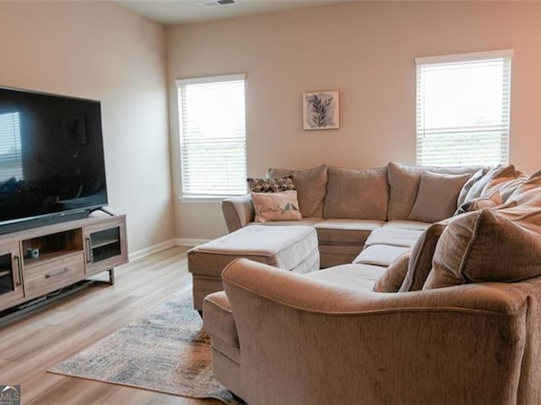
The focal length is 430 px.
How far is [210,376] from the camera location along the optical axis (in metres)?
2.14

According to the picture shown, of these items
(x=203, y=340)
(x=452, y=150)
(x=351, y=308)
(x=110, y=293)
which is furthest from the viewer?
(x=452, y=150)

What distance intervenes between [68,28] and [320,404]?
3.83 metres

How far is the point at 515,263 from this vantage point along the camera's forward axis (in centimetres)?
99

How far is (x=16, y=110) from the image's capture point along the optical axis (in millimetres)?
2947

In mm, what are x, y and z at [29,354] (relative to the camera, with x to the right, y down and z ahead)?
(-1393, 876, 2445)

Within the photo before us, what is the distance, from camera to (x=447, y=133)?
14.3 feet

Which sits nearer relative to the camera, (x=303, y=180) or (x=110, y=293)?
(x=110, y=293)

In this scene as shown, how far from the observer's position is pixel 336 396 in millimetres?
1180

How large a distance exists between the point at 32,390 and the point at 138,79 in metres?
3.53

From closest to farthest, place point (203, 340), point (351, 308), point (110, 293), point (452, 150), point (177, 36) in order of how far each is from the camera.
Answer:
point (351, 308), point (203, 340), point (110, 293), point (452, 150), point (177, 36)

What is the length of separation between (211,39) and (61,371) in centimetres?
401

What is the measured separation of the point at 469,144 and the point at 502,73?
73 cm

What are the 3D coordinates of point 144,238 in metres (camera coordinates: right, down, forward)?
(-1.44, 0.41, 4.87)

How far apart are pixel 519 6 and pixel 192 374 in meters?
4.27

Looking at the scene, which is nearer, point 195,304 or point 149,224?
point 195,304

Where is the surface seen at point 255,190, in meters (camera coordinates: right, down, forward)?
(-0.15, -0.12, 4.26)

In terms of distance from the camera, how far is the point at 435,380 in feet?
3.32

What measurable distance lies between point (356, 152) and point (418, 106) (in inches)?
30.5

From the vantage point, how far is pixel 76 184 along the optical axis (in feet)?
11.4

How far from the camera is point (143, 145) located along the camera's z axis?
4.82 meters

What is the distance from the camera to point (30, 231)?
115 inches
